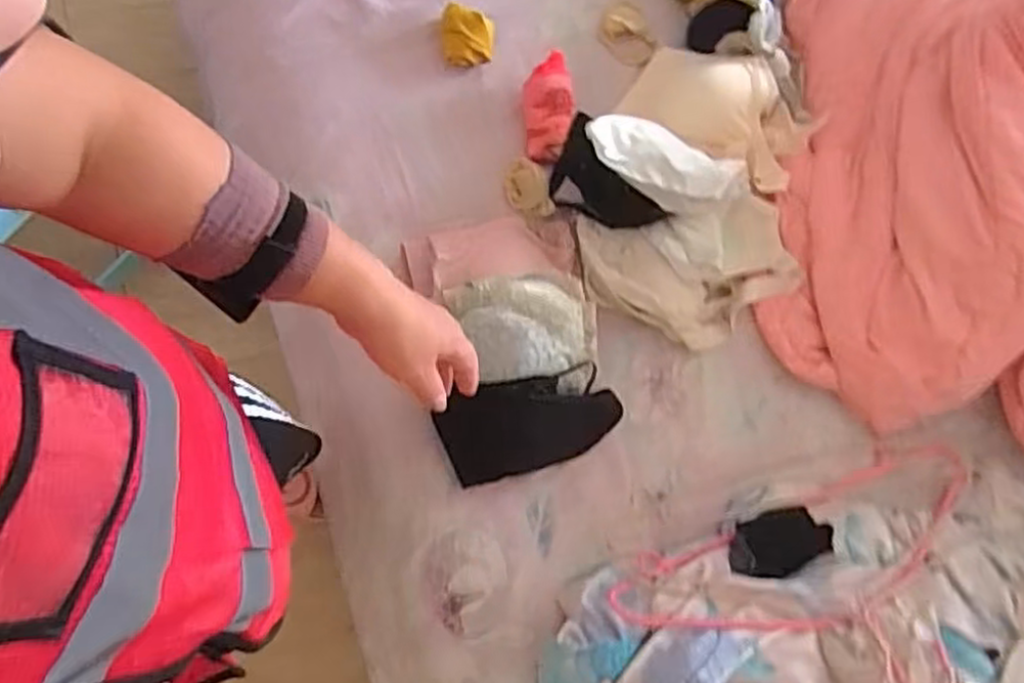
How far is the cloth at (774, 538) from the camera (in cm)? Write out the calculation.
Opposite edges: (727, 543), (833, 543)
Real size ~ 11.3 cm
Apparent size = 833 - 727 = 106 px
Focal length ~ 750 px
Depth = focal length * real size / apparent size = 750 * 11.3 / 106 = 80.0 cm
